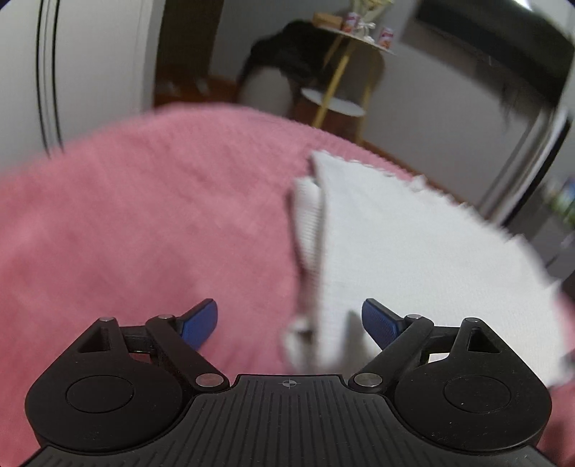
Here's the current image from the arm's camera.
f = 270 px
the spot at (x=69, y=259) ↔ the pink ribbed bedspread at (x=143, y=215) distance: 7.8 centimetres
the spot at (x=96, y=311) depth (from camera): 14.1 centimetres
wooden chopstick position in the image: no wooden chopstick in view
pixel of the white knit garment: (x=395, y=244)
